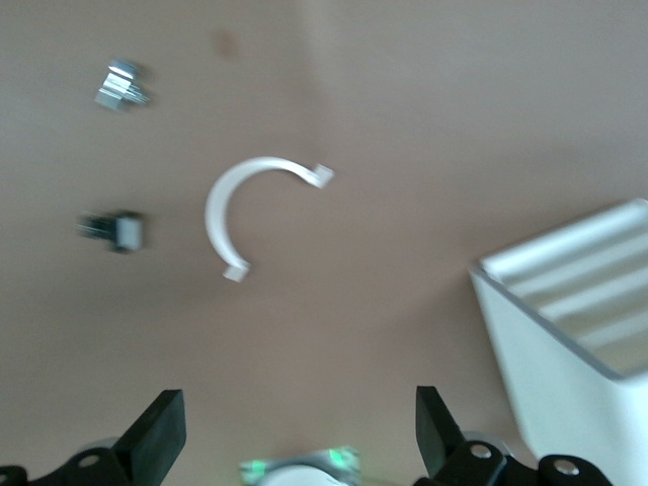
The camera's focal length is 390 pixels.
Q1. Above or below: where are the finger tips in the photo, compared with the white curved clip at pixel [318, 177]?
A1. below

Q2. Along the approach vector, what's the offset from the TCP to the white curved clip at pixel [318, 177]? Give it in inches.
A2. 14.5 inches

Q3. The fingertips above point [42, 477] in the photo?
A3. yes

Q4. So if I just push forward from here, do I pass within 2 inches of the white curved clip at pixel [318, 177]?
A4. no

